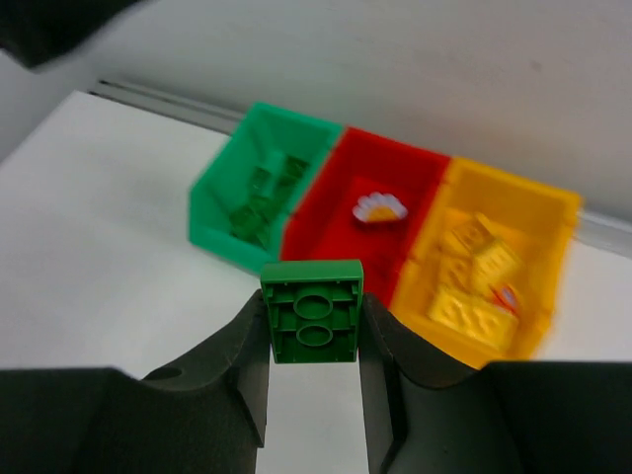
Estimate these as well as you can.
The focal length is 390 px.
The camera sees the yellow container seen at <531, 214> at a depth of 38.9 centimetres.
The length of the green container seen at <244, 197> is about 18.1 centimetres.
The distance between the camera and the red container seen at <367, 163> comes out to 44.9 centimetres.
